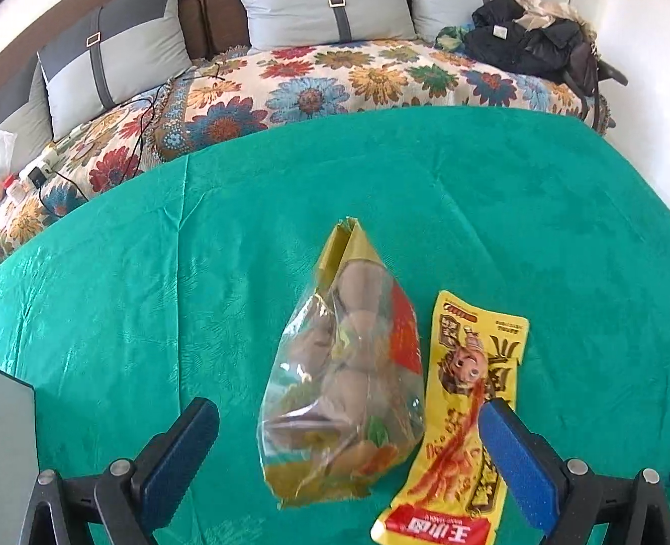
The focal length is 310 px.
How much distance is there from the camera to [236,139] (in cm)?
32.7

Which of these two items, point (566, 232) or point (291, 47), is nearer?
point (566, 232)

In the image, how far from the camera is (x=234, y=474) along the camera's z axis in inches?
5.66

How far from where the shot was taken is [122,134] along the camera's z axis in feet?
1.808

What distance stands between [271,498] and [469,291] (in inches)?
7.26

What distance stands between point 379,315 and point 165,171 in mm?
311

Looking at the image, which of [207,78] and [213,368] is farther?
[207,78]

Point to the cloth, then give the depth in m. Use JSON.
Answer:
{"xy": [544, 217], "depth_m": 0.243}

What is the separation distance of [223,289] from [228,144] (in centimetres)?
19.9

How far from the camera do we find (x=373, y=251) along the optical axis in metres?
0.142

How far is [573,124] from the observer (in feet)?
1.244

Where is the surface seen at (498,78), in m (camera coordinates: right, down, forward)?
(0.439, -0.558, 0.648)

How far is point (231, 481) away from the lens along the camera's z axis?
141 mm

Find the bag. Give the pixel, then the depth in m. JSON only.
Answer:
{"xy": [343, 393], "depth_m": 0.100}

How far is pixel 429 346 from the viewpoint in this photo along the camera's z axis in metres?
0.181

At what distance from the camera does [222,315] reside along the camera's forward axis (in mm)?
201

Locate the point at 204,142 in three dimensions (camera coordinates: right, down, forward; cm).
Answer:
(-26.1, -26.9, 54.8)

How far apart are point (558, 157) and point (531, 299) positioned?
0.826 ft

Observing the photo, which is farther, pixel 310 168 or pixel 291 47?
pixel 291 47
